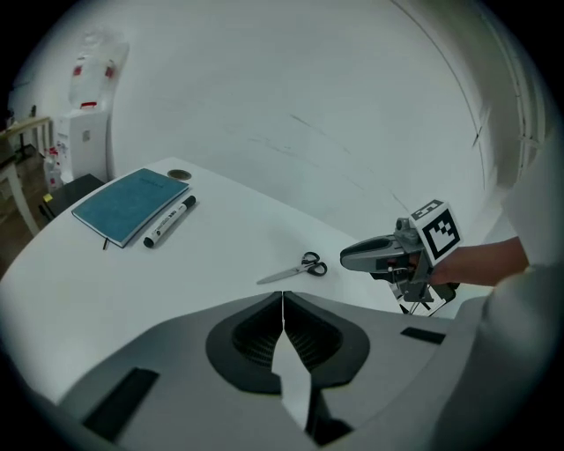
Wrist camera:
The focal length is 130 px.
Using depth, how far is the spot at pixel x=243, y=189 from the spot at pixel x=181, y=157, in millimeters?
around 450mm
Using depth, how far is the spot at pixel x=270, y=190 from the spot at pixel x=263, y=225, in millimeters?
around 380mm
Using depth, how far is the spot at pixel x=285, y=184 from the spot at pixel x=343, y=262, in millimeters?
around 515mm
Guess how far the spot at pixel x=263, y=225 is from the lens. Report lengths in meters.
around 0.326m
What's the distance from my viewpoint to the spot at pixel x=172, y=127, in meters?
around 0.447m
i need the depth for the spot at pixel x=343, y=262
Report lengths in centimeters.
around 21.6cm
